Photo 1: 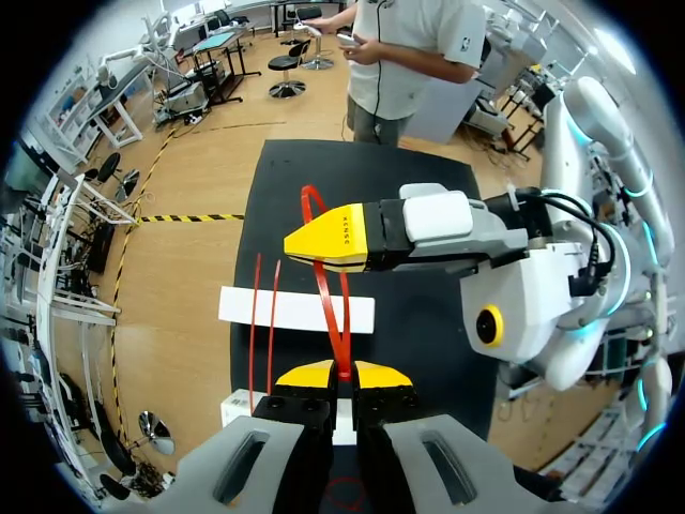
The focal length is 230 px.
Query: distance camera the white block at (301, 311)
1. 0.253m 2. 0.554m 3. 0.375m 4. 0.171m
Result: 3. 0.375m
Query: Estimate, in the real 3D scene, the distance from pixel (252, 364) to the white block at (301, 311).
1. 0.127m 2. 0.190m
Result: 2. 0.190m
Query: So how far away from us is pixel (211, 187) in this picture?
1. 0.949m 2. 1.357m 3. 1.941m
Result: 2. 1.357m
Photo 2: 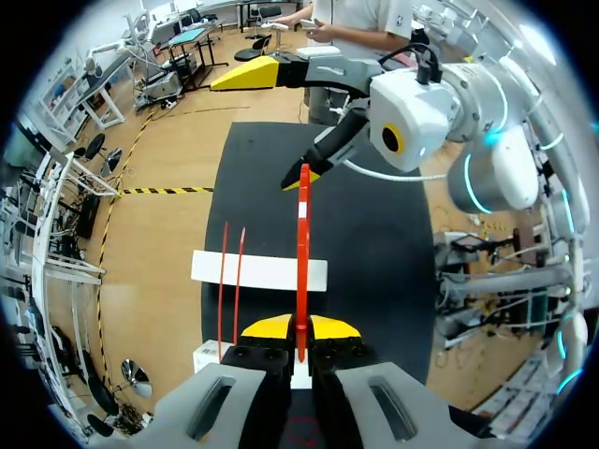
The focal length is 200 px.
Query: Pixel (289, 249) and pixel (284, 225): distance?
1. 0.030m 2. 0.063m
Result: 2. 0.063m
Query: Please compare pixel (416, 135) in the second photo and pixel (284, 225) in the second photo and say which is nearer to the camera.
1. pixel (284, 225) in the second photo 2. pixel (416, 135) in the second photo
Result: 2. pixel (416, 135) in the second photo
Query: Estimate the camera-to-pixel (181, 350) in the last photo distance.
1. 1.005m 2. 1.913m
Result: 1. 1.005m
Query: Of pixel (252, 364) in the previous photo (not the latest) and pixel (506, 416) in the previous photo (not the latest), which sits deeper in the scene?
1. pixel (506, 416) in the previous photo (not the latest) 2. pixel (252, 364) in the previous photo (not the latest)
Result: 1. pixel (506, 416) in the previous photo (not the latest)
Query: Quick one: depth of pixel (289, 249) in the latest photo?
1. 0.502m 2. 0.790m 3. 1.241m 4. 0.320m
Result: 1. 0.502m
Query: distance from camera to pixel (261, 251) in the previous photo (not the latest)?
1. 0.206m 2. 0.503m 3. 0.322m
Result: 2. 0.503m
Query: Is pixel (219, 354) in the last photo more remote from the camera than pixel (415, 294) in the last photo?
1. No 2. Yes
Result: 1. No
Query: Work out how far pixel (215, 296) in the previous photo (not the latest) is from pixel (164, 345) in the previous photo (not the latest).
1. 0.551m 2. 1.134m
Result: 1. 0.551m
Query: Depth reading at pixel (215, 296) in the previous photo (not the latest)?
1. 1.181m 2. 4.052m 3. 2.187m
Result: 1. 1.181m
